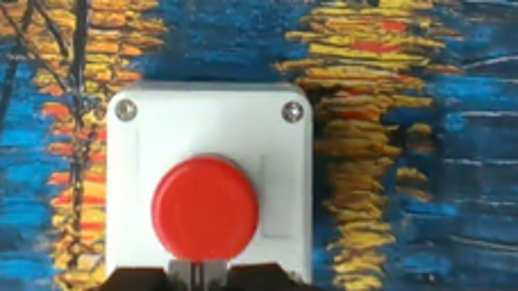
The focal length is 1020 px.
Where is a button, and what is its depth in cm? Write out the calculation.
Position in the image: (207, 203)
Edges: (151, 209), (257, 209)
Size in the image = 257 − 151 = 106 px
True size ≈ 3.2 cm
Depth = focal length × true size / size in the image = 1020 × 3.2 / 106 = 30.8 cm
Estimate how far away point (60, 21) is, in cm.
39.2
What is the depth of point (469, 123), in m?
0.389
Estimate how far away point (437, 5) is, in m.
0.389
